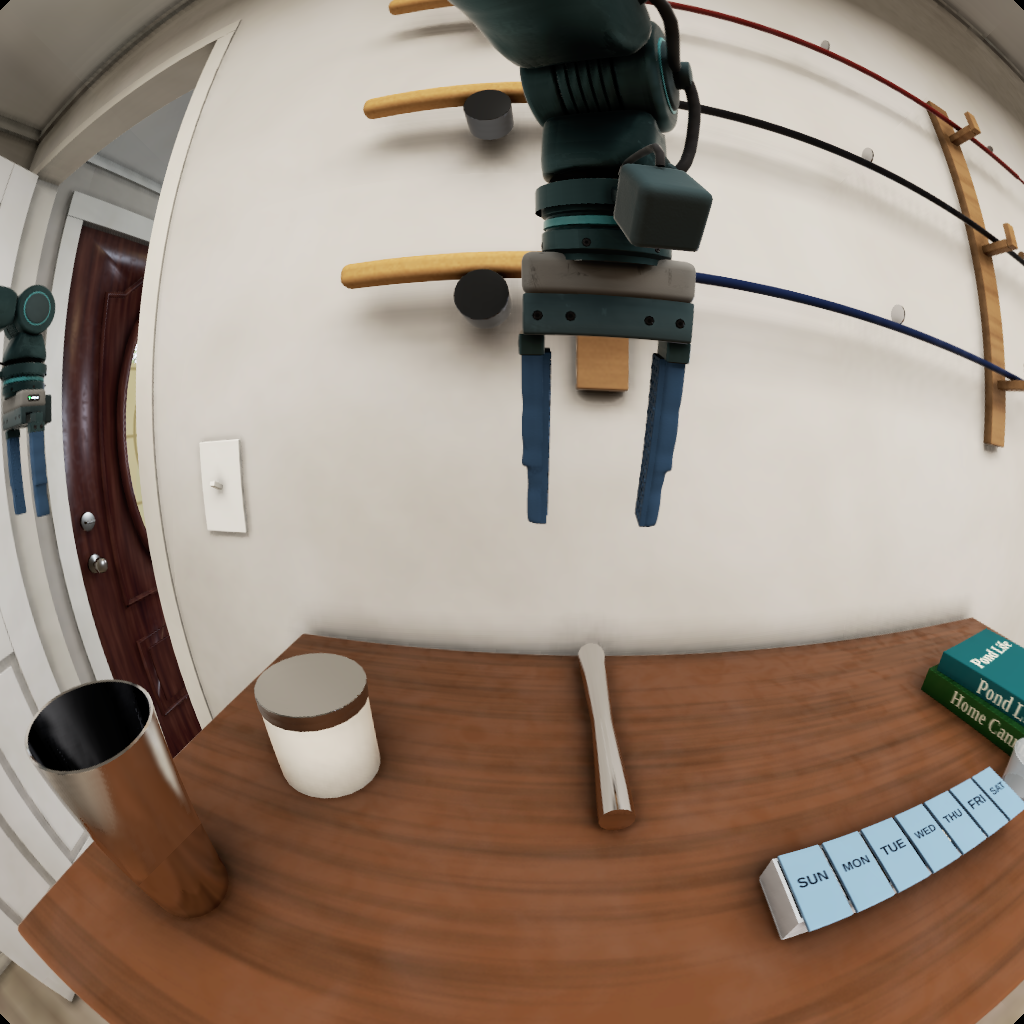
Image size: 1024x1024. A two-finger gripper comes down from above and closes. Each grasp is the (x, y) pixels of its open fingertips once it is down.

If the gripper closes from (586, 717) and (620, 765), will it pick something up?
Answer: No

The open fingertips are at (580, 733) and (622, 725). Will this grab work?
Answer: Yes

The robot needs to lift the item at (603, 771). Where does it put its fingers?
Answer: [[576, 727], [623, 726]]

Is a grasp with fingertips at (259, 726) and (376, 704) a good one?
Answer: Yes

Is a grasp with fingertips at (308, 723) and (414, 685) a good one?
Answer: No

